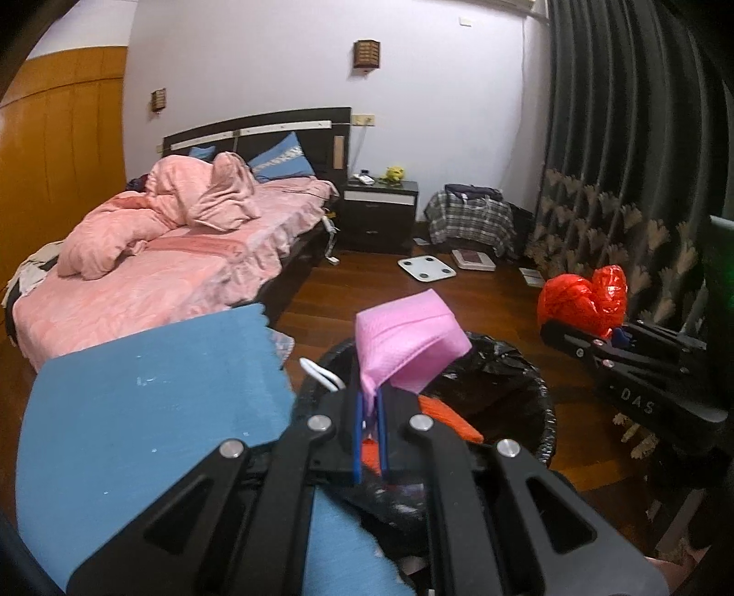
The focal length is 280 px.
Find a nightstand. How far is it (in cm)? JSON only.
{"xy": [381, 216], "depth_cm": 181.4}
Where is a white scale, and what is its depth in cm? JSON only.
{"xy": [427, 266], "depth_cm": 180.5}
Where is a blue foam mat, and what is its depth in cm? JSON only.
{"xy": [151, 404], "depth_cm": 30.0}
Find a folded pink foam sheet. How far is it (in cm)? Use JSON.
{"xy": [406, 341], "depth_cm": 11.6}
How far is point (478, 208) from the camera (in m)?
1.79
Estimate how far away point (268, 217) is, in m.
1.22
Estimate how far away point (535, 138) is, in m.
1.63
